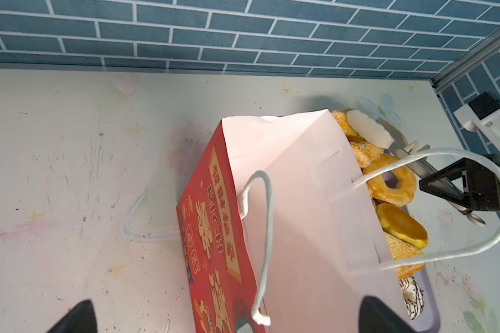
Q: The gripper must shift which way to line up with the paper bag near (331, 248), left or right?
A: The paper bag? right.
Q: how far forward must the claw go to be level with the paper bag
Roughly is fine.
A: 149 mm forward.
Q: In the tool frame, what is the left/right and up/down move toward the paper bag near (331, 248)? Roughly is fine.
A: Shift 107 mm right and 127 mm down.
